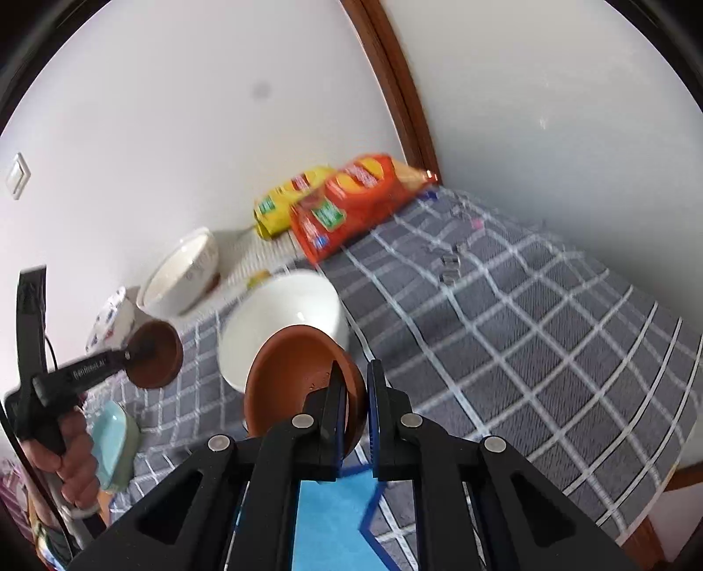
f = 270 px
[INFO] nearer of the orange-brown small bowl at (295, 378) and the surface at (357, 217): orange-brown small bowl at (295, 378)
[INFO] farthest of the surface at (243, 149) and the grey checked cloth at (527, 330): surface at (243, 149)
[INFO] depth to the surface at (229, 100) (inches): 14
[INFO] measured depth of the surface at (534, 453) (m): 0.13
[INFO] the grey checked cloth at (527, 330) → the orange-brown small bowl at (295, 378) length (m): 0.18
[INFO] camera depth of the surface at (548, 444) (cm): 13
